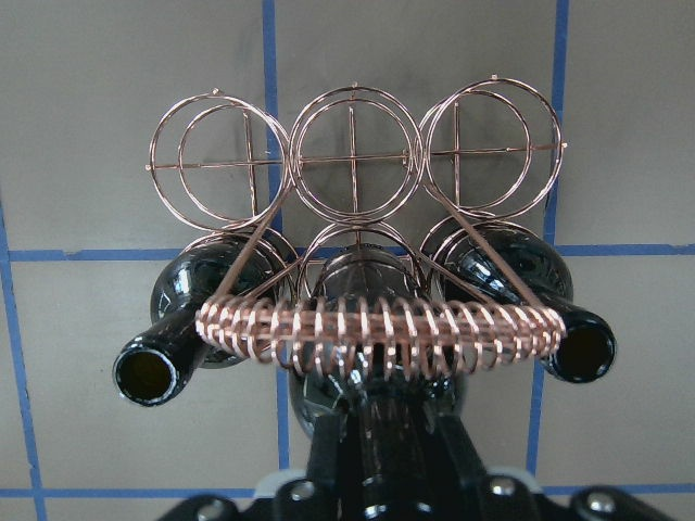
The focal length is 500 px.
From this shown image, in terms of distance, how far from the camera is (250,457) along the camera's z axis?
485 millimetres

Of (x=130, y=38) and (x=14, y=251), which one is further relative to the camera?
(x=14, y=251)

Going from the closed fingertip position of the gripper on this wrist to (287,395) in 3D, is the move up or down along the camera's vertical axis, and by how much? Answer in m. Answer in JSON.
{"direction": "down", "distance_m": 0.070}

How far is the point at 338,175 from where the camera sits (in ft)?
1.41

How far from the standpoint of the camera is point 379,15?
1.329 ft

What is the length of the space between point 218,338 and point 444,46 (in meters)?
0.36

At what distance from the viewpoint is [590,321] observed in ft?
0.62

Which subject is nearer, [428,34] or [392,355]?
[392,355]

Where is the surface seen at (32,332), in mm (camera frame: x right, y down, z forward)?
(-296, 69, 460)

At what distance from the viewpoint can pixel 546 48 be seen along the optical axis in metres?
0.41

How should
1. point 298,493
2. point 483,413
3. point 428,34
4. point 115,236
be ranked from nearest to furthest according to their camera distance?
point 298,493 < point 428,34 < point 115,236 < point 483,413

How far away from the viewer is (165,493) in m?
0.49

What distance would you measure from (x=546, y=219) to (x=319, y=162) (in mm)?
204

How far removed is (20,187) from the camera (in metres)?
0.43

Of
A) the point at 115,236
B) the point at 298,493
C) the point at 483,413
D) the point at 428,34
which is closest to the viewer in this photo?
the point at 298,493

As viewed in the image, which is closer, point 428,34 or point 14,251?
point 428,34

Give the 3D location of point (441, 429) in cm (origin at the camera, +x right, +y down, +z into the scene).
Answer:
(2.6, 5.0, 14.7)

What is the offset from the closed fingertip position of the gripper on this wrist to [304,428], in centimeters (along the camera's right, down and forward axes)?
(-3.0, 0.6, 3.3)

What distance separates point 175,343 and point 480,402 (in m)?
0.35

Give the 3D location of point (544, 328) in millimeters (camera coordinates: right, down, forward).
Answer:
(48, 18, 127)

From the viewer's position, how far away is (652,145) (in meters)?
0.43

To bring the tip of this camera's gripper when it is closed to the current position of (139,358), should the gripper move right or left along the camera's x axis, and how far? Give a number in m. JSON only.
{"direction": "left", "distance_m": 0.094}

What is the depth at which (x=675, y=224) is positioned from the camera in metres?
0.44

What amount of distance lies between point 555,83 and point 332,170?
199 millimetres

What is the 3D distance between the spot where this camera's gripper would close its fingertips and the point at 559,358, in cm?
7.9

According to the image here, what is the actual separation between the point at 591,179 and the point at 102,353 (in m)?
0.47

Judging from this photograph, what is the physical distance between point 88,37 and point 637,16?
17.65 inches
